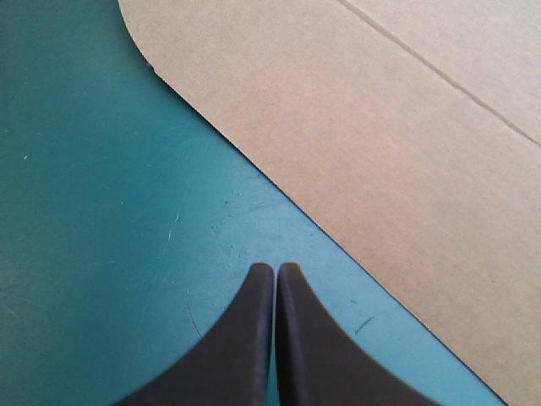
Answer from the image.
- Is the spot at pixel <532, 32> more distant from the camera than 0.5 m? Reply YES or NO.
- NO
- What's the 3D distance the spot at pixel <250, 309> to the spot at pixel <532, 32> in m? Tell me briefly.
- approx 0.248 m
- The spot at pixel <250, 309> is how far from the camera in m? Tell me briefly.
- 0.091 m.
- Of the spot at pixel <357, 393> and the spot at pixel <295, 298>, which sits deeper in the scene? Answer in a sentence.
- That would be the spot at pixel <295, 298>.
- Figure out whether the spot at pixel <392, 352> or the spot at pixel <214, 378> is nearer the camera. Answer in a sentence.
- The spot at pixel <214, 378> is nearer.
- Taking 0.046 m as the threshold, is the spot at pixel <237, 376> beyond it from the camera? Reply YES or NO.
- YES
